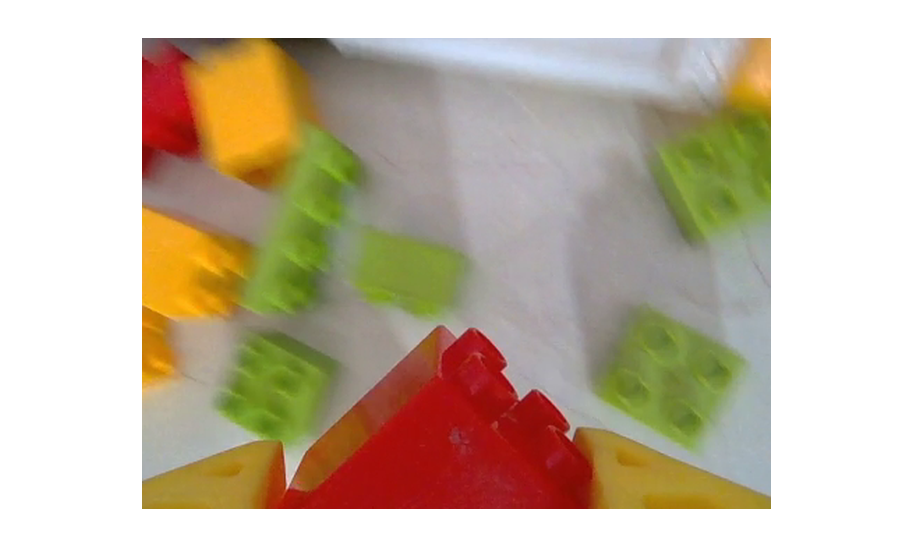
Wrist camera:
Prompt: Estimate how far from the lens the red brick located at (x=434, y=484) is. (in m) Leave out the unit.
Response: 0.078

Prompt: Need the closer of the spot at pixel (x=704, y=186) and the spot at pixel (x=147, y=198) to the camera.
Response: spot at pixel (x=704, y=186)

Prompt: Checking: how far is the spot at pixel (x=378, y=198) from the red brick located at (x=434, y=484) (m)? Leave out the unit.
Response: 0.139

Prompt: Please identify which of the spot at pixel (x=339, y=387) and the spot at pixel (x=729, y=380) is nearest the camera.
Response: spot at pixel (x=729, y=380)

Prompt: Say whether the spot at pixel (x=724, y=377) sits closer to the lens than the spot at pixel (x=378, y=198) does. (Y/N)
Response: Y

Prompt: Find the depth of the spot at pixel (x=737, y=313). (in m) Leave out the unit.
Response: 0.182

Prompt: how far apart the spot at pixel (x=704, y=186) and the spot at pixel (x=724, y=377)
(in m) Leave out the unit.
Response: 0.056

